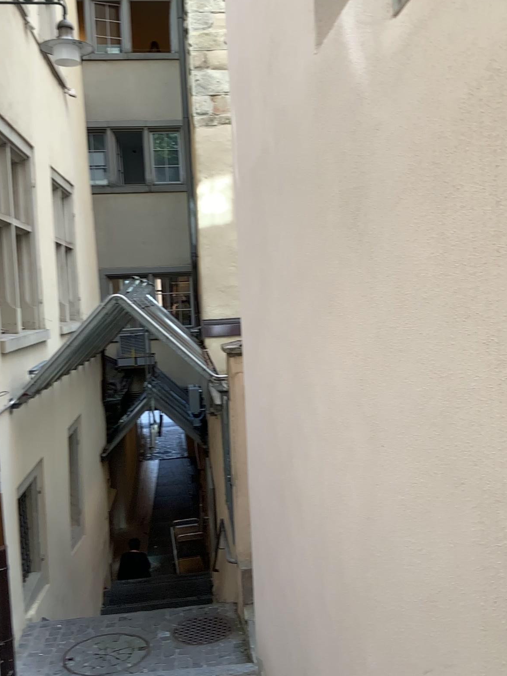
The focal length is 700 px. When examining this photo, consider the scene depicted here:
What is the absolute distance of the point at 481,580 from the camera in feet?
3.23

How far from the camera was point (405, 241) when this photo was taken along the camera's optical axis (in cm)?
122

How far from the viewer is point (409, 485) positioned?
50.4 inches

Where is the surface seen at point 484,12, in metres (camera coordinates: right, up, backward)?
(0.29, 0.41, -0.87)

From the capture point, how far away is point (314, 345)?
2050mm

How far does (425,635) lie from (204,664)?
3.67m

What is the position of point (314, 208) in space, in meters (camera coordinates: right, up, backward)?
(0.17, 0.36, -1.93)

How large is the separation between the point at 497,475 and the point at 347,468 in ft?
2.78

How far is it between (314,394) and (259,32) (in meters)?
1.58

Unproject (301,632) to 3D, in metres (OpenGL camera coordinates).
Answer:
(0.18, -1.09, -2.60)

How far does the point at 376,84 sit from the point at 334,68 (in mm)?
345

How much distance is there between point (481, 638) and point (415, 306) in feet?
1.71

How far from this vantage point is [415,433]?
4.03ft

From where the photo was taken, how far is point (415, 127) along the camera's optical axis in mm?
1130

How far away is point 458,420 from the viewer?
1.03 m

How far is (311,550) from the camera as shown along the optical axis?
90.4 inches

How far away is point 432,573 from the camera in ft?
3.87
